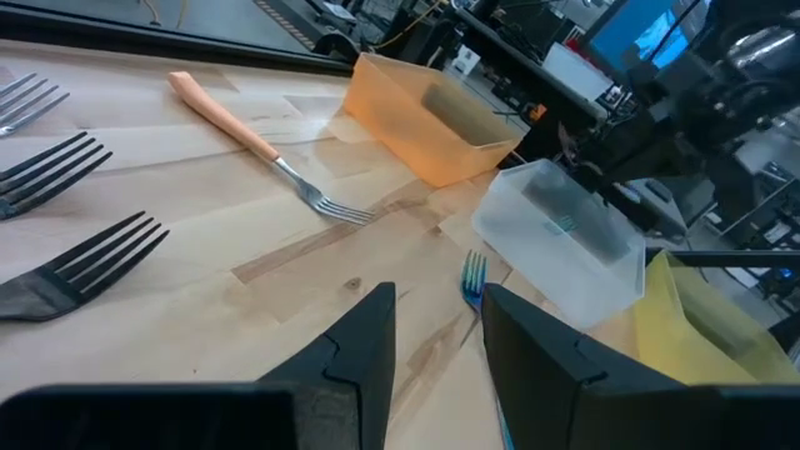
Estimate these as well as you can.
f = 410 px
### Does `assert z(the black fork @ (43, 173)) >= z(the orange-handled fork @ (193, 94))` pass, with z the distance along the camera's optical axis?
no

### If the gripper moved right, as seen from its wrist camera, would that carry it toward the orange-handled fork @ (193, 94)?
no

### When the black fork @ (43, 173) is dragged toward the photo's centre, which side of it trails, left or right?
left

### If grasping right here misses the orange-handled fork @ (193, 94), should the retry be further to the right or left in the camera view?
left

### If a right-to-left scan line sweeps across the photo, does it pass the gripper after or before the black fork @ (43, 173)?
before

